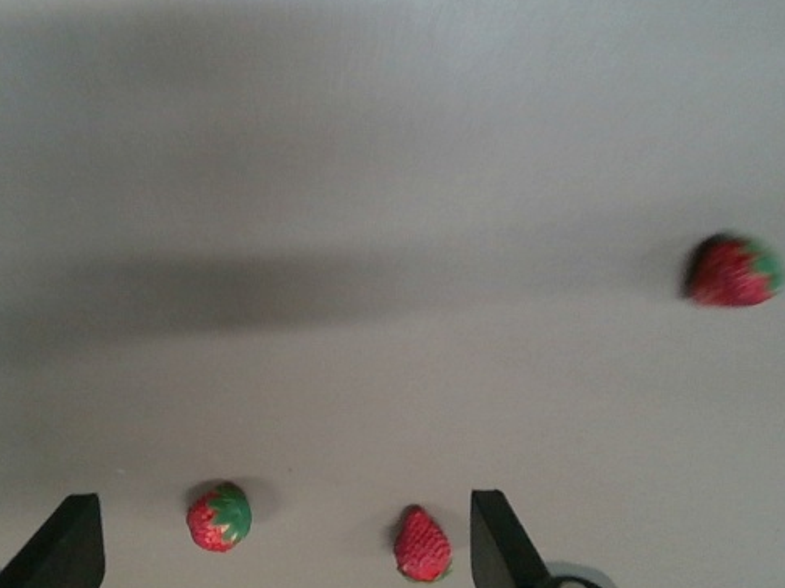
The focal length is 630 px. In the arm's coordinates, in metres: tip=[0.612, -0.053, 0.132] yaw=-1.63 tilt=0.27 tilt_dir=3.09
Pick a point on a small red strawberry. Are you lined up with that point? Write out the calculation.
Small red strawberry: pixel (423, 546)
Spot straight below the gripper: (301, 286)
Gap right in the picture ≈ 0.063 m
Gap up in the picture ≈ -0.143 m
Picture right, in the arm's axes = (cos(yaw), sin(yaw)) = (cos(-1.63), sin(-1.63)) = (-0.059, -0.998)
Picture up, in the arm's axes = (-sin(yaw), cos(yaw)) = (0.998, -0.059)
Move = gap right × picture right + gap up × picture up = 0.063 × (-0.059, -0.998) + (-0.143) × (0.998, -0.059) = (-0.146, -0.054) m
Target = tip + move = (0.612, -0.053) + (-0.146, -0.054) = (0.466, -0.107) m
Length of the move = √((-0.146)² + (-0.054)²) = 0.156 m
Lined up (within 0.02 m)? 0.156 ≥ 0.02, so no
